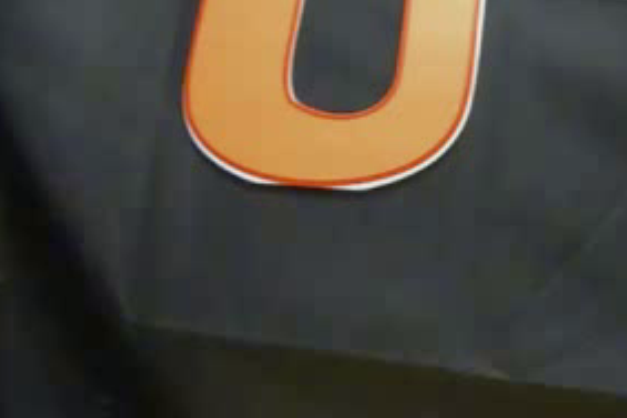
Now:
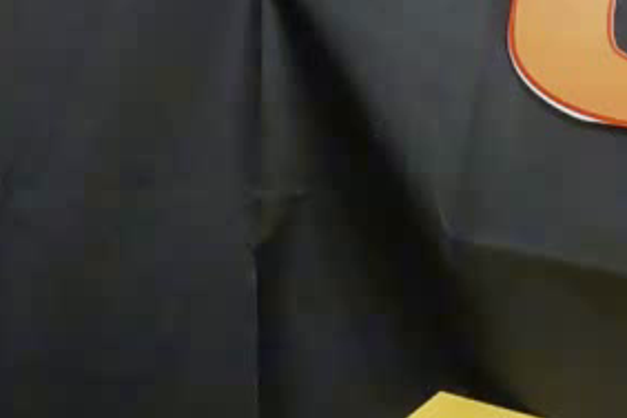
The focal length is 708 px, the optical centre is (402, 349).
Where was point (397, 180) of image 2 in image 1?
[76, 260]
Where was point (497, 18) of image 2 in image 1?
[173, 78]
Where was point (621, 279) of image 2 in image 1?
[306, 352]
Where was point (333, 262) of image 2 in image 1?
[28, 349]
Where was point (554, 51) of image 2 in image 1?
[228, 109]
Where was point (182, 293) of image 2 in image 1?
out of view
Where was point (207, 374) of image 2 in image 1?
out of view
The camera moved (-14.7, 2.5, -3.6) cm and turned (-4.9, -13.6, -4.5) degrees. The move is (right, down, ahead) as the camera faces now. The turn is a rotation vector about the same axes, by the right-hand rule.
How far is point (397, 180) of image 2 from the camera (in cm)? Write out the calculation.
Match in image 1: (76, 260)
Lens distortion: too large to triangulate
Estimated depth ≈ 72.3 cm
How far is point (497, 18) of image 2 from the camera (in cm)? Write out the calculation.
Match in image 1: (173, 78)
Lens distortion: too large to triangulate
Estimated depth ≈ 67.0 cm
